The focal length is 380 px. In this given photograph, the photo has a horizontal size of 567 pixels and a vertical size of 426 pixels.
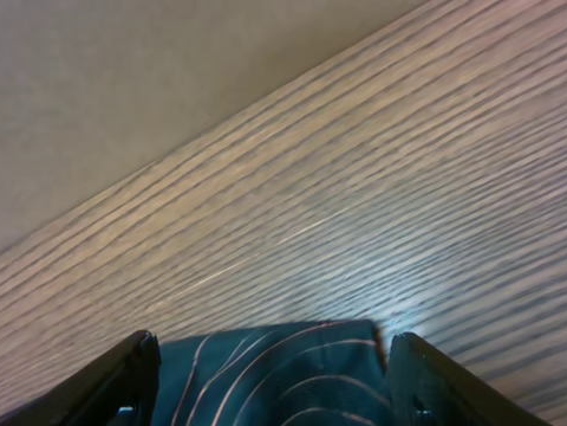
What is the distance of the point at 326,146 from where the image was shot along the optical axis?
0.185m

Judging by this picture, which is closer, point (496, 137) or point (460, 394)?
point (460, 394)

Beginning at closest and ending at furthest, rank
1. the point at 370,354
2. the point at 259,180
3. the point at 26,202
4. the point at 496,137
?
the point at 370,354 < the point at 496,137 < the point at 259,180 < the point at 26,202

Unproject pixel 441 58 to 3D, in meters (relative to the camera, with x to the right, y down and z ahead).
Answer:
(0.074, -0.072, 0.181)

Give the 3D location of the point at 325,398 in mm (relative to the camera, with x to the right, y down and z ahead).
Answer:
(14, 63, 131)

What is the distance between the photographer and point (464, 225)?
0.491 feet

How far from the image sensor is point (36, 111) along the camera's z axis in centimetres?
16.7

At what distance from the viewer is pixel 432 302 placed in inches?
5.64

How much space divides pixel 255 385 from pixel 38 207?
6.55 inches

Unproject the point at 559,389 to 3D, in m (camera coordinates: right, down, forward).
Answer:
(0.086, 0.055, 0.122)

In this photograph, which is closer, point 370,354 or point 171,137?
point 370,354

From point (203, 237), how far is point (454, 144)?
0.122m

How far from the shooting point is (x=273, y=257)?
17.2 cm

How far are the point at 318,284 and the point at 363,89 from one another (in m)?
0.098

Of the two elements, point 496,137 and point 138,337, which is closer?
point 138,337

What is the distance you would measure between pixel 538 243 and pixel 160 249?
16.5cm

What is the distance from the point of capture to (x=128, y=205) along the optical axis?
215 millimetres

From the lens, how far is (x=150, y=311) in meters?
0.184

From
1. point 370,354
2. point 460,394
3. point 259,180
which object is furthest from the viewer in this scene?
point 259,180

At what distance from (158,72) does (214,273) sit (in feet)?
0.317

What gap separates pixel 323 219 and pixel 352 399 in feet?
0.241

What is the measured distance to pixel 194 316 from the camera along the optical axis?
0.175 m

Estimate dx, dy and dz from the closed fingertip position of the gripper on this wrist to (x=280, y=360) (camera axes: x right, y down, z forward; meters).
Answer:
(0.002, 0.020, 0.048)

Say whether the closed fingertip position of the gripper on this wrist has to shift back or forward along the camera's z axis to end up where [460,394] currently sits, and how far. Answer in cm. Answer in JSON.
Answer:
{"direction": "back", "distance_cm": 3.1}

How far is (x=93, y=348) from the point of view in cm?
18.7

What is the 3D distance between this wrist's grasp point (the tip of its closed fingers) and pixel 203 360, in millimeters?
74

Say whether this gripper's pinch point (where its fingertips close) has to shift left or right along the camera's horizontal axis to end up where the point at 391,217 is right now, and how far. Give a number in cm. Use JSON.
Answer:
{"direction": "right", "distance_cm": 4.8}
